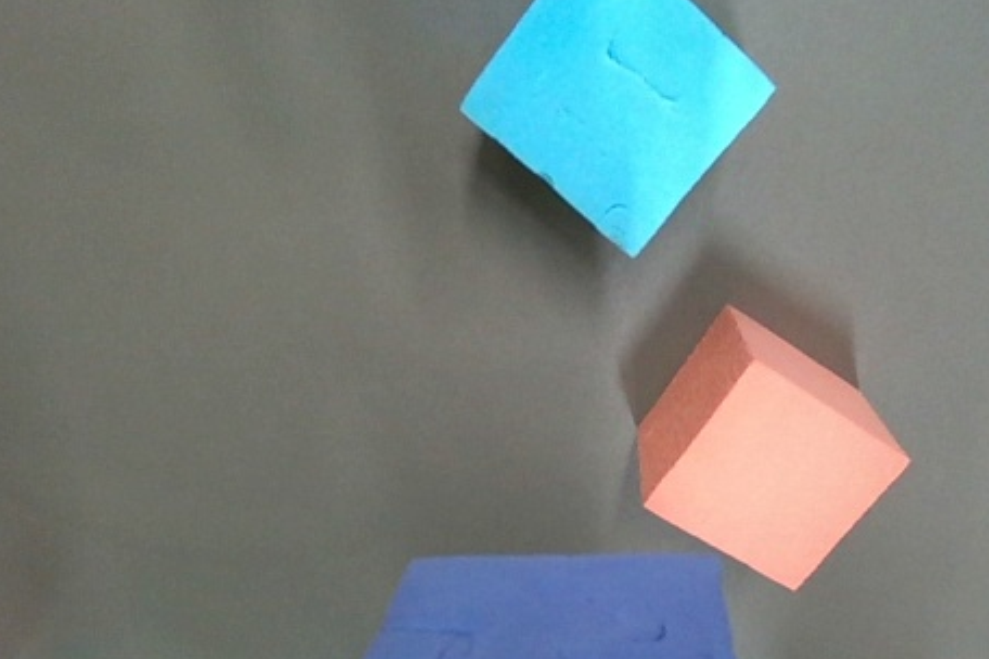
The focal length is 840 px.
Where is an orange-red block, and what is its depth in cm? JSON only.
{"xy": [771, 449], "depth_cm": 25.9}
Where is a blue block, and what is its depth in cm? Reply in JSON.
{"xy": [617, 83], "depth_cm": 21.6}
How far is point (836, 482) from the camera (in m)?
0.264
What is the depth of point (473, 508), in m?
0.336
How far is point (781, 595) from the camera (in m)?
0.354
